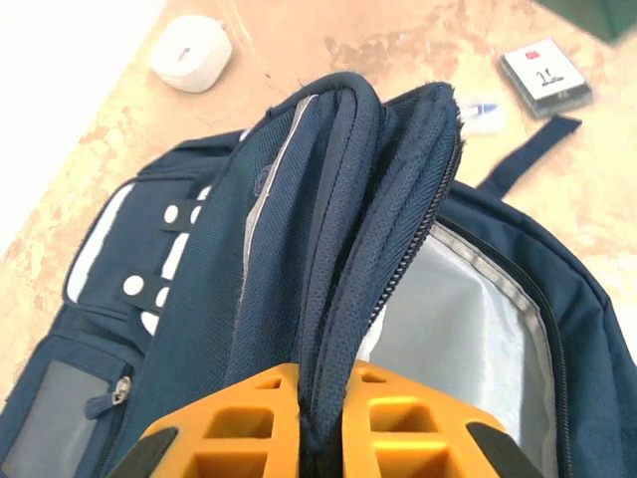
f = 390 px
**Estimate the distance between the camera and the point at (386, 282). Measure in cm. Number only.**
7.6

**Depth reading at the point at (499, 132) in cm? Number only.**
36.6

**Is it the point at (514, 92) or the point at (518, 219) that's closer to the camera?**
point at (518, 219)

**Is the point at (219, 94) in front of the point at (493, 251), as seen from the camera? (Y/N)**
N.

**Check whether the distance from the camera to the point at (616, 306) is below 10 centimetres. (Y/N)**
N.

